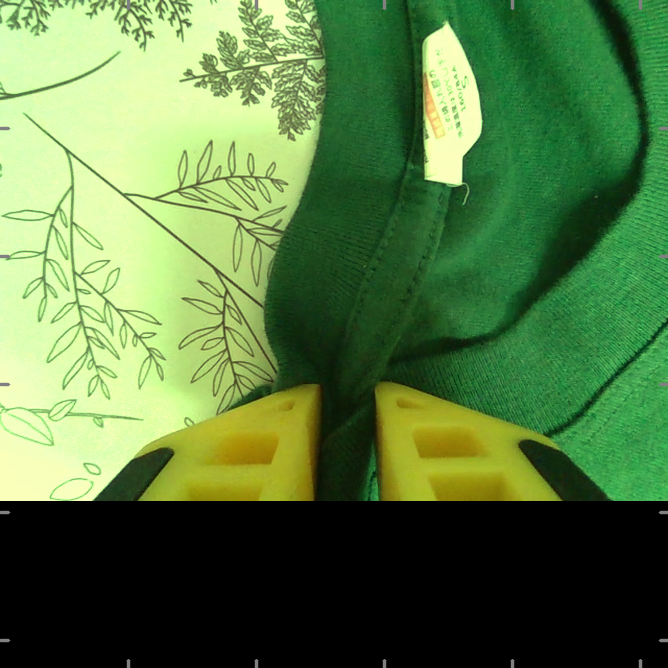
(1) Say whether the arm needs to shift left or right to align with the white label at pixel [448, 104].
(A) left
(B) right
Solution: (B) right
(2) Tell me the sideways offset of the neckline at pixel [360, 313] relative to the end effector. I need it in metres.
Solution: 0.003 meters to the right
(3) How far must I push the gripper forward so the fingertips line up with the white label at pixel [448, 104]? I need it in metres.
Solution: 0.020 meters
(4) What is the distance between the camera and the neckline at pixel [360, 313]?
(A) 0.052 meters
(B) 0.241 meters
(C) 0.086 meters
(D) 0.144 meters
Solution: (C) 0.086 meters
